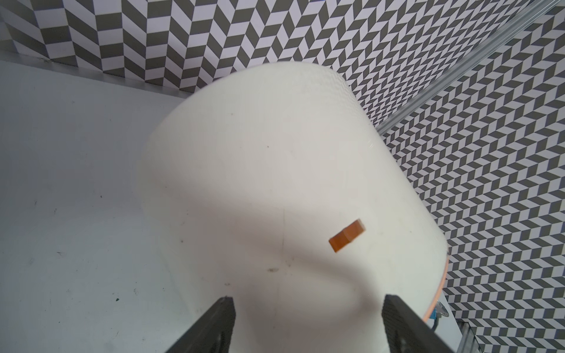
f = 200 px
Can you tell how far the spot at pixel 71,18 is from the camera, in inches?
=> 9.4 inches.
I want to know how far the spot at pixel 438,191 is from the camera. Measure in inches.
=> 26.8 inches.
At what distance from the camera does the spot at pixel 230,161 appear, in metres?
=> 0.110 metres.
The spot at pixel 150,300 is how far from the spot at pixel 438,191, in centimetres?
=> 81.0 centimetres.
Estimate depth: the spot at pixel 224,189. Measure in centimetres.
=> 10.9 centimetres.
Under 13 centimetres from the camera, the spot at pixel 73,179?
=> No.
